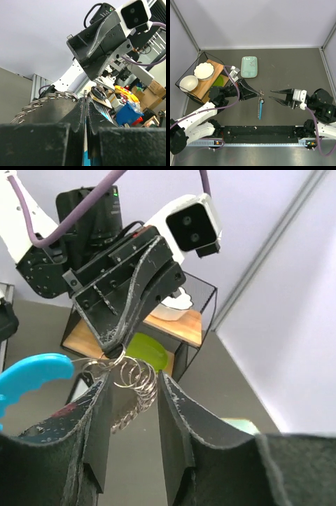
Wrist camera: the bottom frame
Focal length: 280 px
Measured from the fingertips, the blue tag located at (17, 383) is 8 cm away.
